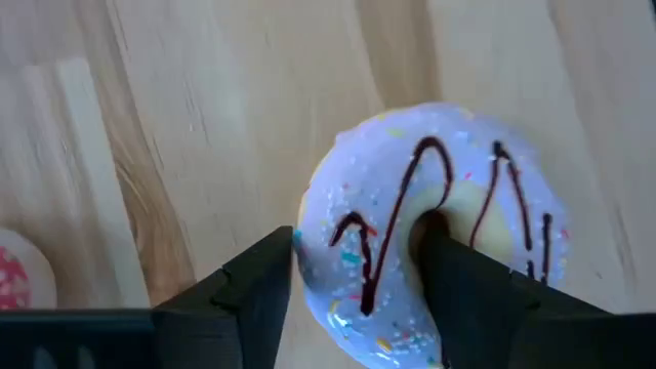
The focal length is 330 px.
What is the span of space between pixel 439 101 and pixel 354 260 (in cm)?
7.2

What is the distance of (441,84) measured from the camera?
12.8cm

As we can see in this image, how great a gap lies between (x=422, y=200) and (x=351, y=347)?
0.155 feet

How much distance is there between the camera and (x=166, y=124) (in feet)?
0.37

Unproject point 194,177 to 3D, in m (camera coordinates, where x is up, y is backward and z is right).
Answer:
(0.003, -0.113, -0.046)

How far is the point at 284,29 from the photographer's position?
120 mm

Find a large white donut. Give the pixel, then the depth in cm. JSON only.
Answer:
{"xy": [441, 195], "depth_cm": 9.8}

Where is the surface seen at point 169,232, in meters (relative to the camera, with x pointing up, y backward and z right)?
(-0.015, -0.110, -0.054)

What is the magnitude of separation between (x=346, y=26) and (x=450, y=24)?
0.04 metres

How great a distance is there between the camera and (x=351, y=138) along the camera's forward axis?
0.325 ft

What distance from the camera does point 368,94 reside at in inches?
4.86

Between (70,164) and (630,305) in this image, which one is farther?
(630,305)

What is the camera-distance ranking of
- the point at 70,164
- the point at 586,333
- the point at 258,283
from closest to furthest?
1. the point at 586,333
2. the point at 258,283
3. the point at 70,164

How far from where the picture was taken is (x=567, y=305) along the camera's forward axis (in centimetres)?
6.0

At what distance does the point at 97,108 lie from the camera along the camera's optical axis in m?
0.11

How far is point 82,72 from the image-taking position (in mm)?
109

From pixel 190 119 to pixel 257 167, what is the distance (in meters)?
0.03
